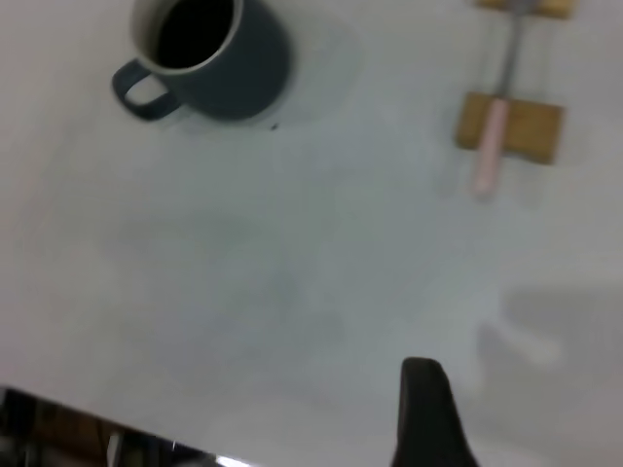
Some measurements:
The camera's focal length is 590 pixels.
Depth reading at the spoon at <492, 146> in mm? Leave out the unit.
371

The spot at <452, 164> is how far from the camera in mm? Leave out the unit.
407

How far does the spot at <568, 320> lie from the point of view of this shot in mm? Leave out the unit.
374

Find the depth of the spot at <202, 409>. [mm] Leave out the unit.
426

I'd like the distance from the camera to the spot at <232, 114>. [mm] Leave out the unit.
429

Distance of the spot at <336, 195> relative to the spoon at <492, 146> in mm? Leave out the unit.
111

